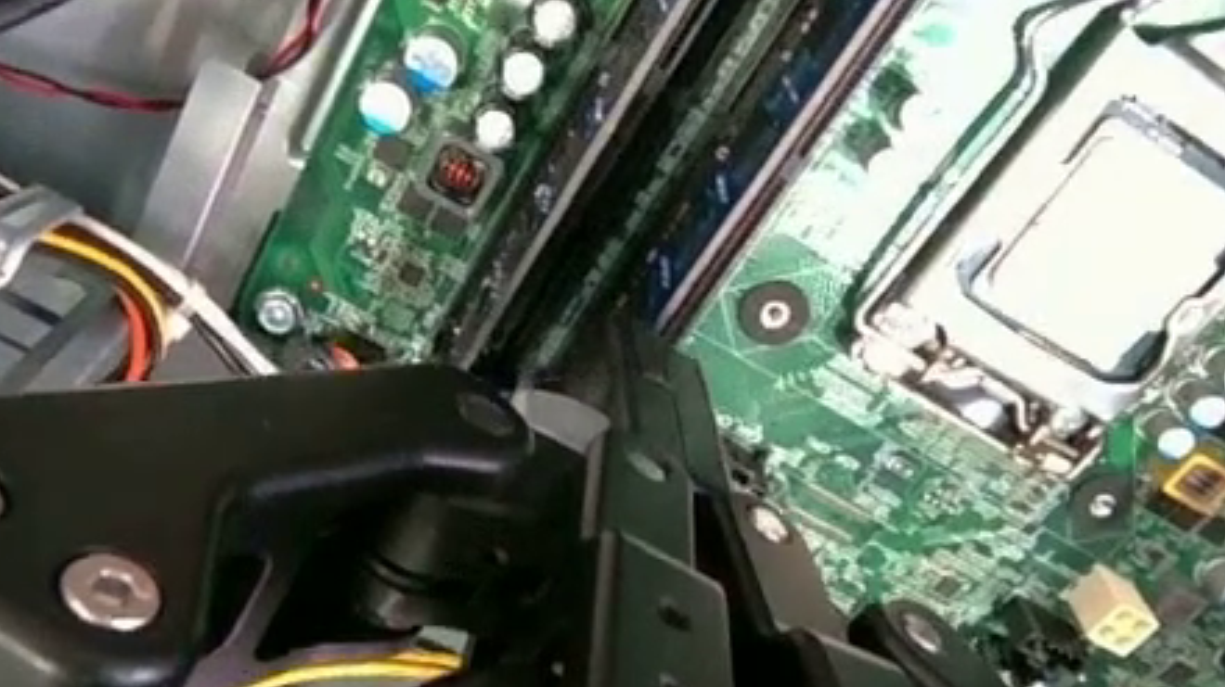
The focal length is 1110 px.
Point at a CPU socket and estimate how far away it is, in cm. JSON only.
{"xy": [1148, 184], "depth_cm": 17.0}
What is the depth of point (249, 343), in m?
0.19
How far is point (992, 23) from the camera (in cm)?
16.3
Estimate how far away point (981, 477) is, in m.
0.20
